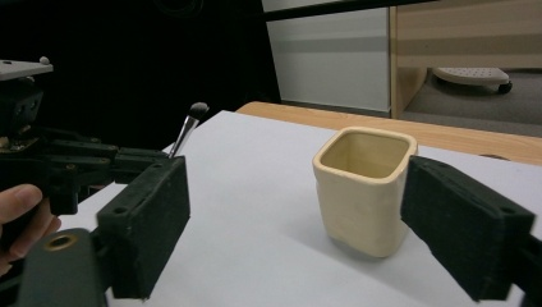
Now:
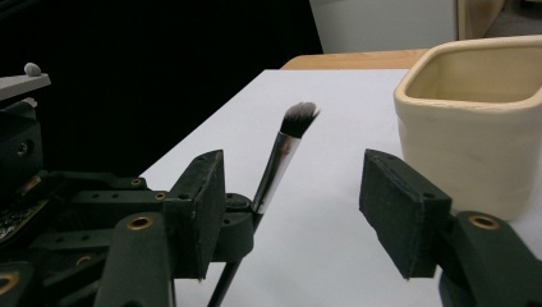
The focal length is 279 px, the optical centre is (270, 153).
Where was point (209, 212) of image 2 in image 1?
on the gripper
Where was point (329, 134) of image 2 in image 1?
[270, 178]
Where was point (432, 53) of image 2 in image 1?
[342, 132]
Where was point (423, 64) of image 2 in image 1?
[336, 139]
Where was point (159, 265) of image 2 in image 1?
on the gripper
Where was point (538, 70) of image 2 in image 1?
[404, 155]
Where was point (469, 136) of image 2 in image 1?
[356, 196]
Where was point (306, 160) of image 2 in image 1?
[248, 198]
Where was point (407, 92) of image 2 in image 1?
[321, 160]
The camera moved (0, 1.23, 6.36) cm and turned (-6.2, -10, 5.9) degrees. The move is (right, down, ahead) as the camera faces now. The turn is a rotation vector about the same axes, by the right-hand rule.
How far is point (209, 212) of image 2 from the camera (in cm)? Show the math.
Match in image 1: it moves with the camera, so can't triangulate
Depth ≈ 8.0 cm
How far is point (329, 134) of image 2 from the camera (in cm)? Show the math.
Match in image 1: (270, 178)
Lens distortion: small
Without the rotation = (270, 178) rotated by (6.2, 10, -5.9) degrees = (320, 145)
Parallax in y = 145 - 134 = 11 px
Pixels from centre = 145 - 153 = -8 px
Depth = (focal length · move down - pixels from centre · move ahead) / parallax = (279 · 1.23 - (-8) · 6.36) / 11 = (343.17 - (-50.88)) / 11 = 394.05 / 11 = 35.8 cm
